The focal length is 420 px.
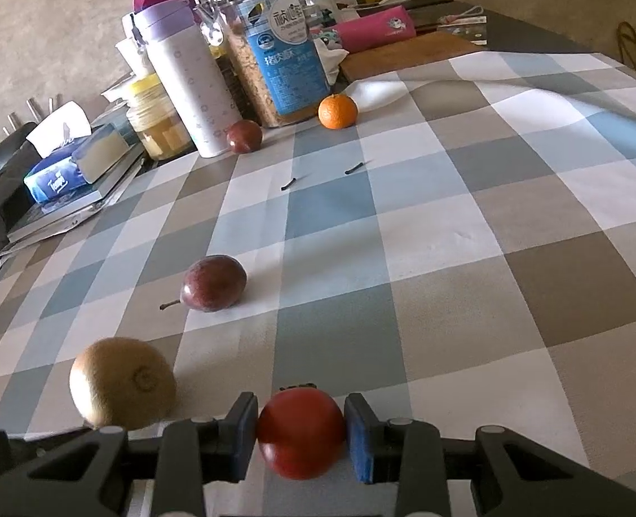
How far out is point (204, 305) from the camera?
239 mm

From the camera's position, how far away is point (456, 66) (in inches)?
16.83

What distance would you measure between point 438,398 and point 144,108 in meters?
0.499

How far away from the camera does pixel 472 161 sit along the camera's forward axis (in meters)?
0.292

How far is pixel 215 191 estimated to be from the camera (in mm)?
395

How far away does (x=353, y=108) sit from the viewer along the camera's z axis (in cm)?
39.8

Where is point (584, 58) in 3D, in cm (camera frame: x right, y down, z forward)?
(32.6, -25.4, 39.9)

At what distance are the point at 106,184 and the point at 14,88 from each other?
1.591 meters

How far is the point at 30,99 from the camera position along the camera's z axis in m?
1.493

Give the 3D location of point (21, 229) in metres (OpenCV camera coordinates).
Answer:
(-0.478, -0.058, 0.559)

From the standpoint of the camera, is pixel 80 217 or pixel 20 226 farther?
pixel 20 226

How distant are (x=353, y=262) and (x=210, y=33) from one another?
0.307 meters

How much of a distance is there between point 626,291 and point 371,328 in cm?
13.3

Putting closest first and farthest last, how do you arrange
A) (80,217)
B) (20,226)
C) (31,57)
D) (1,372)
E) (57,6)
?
(1,372)
(80,217)
(20,226)
(57,6)
(31,57)

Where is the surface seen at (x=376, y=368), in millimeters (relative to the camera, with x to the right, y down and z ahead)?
(27, 50, 187)

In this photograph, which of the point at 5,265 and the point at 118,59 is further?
the point at 118,59

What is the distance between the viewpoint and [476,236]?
0.231 m

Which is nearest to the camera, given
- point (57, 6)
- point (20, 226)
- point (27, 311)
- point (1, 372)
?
point (1, 372)

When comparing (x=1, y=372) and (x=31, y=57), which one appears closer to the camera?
(x=1, y=372)

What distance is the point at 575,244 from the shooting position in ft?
0.658

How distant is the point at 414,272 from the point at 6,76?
207.1 centimetres

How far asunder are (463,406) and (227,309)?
154 millimetres

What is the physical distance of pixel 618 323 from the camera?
15.7cm
